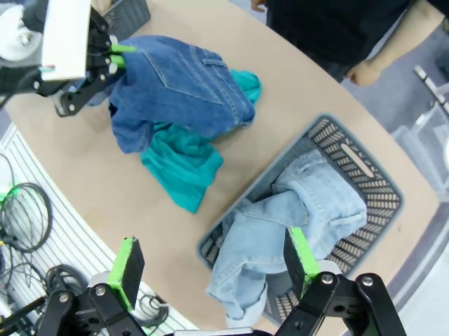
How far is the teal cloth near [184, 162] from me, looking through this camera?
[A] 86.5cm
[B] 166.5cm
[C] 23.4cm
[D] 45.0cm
D
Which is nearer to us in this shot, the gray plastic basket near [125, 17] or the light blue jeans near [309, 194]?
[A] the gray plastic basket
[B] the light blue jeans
B
